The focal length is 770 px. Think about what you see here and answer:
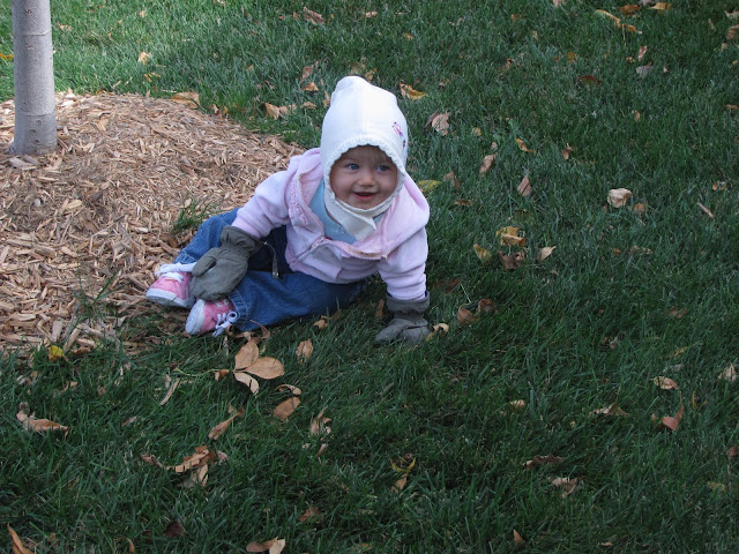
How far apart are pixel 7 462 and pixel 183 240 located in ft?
4.73

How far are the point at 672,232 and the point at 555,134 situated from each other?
1.07 meters

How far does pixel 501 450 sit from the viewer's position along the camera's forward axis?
2594mm

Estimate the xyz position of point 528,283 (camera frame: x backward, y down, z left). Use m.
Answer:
(-3.40, 0.03, -0.70)

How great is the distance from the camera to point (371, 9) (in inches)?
239

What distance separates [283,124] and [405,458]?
2.66 m

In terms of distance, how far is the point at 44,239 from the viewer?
10.8 feet

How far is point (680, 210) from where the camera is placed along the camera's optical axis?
157 inches

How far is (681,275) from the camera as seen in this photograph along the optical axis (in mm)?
3494

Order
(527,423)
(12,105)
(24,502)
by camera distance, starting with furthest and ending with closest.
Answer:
(12,105) → (527,423) → (24,502)

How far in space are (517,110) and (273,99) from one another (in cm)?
157

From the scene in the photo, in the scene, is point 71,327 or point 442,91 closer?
point 71,327

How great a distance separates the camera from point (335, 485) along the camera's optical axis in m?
2.43

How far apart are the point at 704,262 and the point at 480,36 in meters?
2.78

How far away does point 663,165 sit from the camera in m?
4.34

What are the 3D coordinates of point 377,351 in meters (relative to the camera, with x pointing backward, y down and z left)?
(-3.08, 0.30, -0.03)

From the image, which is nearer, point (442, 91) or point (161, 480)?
point (161, 480)

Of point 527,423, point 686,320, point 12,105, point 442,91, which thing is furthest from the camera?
point 442,91

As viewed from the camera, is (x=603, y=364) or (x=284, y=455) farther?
(x=603, y=364)

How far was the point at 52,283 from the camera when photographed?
313 cm

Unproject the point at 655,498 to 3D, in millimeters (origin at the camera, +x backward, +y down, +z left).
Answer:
(-2482, 716, -926)

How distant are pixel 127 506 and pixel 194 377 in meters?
0.62

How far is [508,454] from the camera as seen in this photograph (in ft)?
8.55
